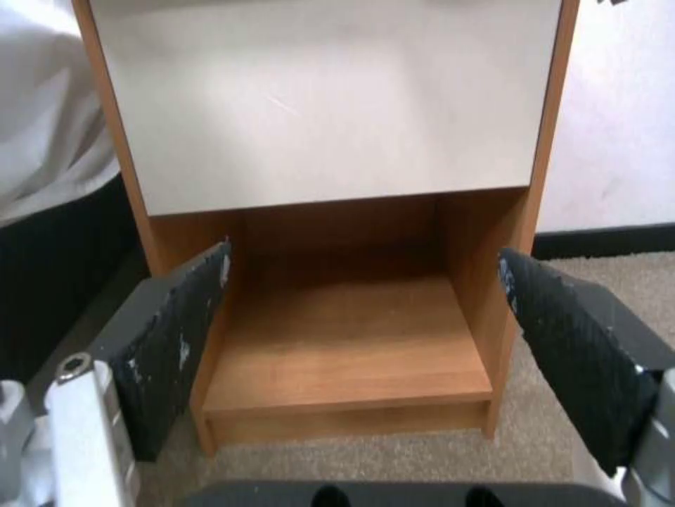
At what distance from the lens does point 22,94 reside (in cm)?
27.2

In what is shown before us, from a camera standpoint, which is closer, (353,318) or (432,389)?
(432,389)

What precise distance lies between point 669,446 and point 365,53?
255mm

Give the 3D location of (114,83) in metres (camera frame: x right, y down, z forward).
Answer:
(-0.183, -0.105, 0.279)

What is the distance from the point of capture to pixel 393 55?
27.0 centimetres

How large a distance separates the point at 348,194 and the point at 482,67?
136mm

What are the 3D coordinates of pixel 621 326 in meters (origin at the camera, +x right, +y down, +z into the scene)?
(0.065, 0.012, 0.077)

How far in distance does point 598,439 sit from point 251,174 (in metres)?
0.280

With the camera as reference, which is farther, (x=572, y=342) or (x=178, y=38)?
(x=178, y=38)

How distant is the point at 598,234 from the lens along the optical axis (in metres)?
0.674

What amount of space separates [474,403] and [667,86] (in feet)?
1.755

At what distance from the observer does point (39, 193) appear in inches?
10.86

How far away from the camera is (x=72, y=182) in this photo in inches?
11.88

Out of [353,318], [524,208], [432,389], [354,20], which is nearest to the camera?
[354,20]

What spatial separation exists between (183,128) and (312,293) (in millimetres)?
334

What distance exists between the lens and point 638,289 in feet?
2.128

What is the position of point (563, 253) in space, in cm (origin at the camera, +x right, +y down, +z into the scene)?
(46.6, 0.0, 69.3)

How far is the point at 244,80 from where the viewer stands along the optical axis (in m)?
0.276

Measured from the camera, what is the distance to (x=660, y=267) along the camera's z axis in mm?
679

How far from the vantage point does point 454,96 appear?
28.3cm

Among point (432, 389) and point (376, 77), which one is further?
point (432, 389)

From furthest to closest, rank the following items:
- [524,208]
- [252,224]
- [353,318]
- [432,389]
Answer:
[252,224] > [353,318] > [432,389] > [524,208]

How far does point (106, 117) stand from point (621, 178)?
0.806 metres
